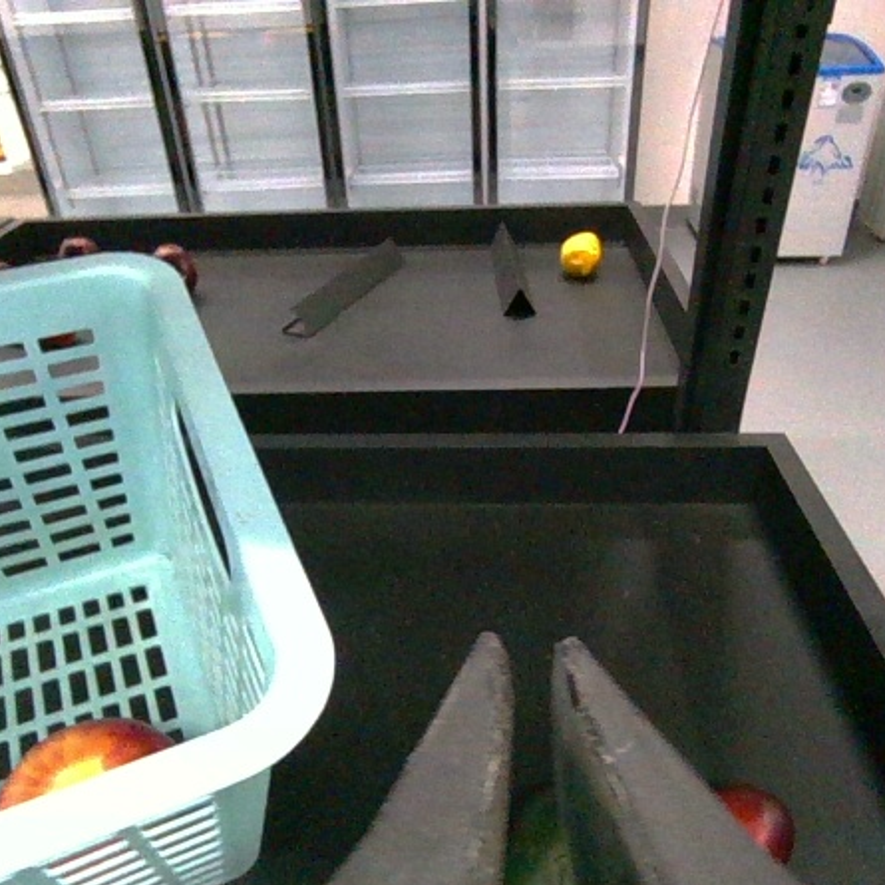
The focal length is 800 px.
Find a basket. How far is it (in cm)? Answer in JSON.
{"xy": [56, 541], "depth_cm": 45.8}
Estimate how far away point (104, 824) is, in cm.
19.3
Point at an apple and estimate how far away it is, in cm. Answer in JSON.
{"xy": [84, 750], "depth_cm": 33.4}
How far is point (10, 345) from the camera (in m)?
0.38
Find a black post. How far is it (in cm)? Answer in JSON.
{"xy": [772, 50], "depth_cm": 60.1}
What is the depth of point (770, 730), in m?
0.58
